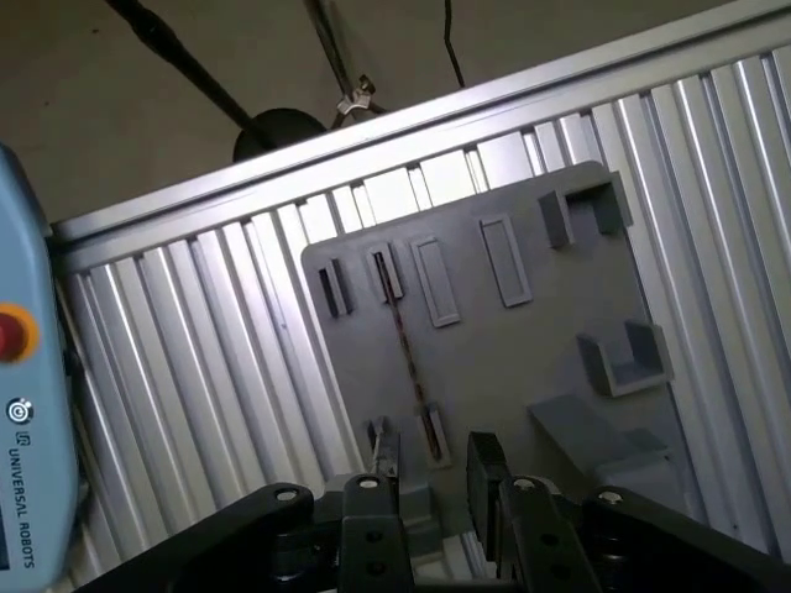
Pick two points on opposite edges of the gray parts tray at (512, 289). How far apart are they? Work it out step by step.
Actual span ~ 20.1 cm
Edges: (346, 406), (648, 322)
Span in the image = sqrt((648 - 346)**2 + (406 - 322)**2) = 313 px
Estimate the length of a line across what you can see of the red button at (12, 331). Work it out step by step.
Actual span ~ 2.7 cm
Edges: (12, 316), (12, 360)
Span in the image = 360 - 316 = 44 px
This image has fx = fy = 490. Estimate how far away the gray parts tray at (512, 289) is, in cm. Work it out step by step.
Depth = focal length * actual span / span in the image = 490 * 20.1 / 313 = 31.5 cm
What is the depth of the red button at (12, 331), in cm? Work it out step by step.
Depth = focal length * actual span / span in the image = 490 * 2.7 / 44 = 30.1 cm
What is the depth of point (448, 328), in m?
0.321
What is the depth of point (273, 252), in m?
0.331
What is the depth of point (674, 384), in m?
0.324
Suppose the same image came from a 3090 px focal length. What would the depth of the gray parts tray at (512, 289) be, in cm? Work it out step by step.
Depth = focal length * actual span / span in the image = 3090 * 20.1 / 313 = 198.4 cm
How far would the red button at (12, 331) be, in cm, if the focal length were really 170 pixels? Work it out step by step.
Depth = focal length * actual span / span in the image = 170 * 2.7 / 44 = 10.4 cm
